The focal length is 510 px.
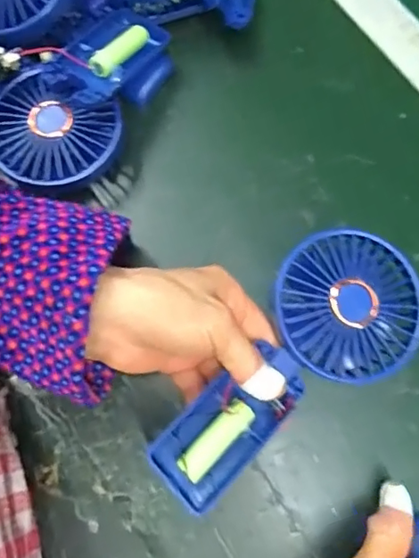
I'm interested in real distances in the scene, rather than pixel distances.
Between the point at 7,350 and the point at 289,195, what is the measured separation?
8.12 inches

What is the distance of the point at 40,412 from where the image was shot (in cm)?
33.2

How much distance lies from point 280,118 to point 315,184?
58 millimetres

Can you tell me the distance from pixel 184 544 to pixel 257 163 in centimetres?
24.7

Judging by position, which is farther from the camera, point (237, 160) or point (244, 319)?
point (237, 160)

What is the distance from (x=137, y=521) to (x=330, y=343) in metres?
0.155

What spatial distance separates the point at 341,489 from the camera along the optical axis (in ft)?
1.061

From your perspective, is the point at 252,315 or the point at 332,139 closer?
the point at 252,315

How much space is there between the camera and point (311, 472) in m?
0.325

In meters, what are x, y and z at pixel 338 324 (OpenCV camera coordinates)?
(0.073, 0.024, 0.298)

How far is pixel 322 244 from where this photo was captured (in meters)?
0.303

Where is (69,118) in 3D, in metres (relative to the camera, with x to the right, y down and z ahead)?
(-0.090, -0.105, 0.319)

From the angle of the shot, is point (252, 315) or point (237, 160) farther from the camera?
point (237, 160)

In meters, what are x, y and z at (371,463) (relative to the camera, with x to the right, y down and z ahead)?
(0.097, 0.109, 0.325)

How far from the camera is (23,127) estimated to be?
319 millimetres

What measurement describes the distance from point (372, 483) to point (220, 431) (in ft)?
0.329

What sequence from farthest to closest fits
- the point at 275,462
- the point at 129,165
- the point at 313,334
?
the point at 129,165 → the point at 275,462 → the point at 313,334

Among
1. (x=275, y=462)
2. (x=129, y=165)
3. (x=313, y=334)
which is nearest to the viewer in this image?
(x=313, y=334)

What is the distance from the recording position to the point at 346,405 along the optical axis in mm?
330

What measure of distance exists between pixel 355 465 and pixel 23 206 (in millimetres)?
249

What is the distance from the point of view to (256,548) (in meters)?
0.322

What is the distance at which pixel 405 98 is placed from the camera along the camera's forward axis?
0.367 m

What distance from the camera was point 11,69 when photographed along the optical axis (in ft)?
1.053
